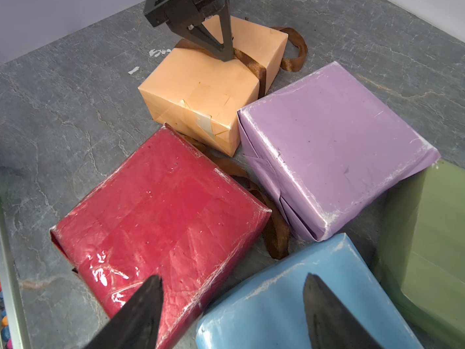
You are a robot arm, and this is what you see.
[request] Teleop check — nudging the hand 60 centimetres forward, would it still be short of the brown ribbon at <251, 62>?
[reply] nope
[request] How much do I need to move up or down, in my own frame, to center the gripper on the brown ribbon at <251, 62>?
[reply] up by 6.9 centimetres
[request] Tell me the sideways offset of the brown ribbon at <251, 62> relative to the end effector.
[reply] right by 2.2 centimetres
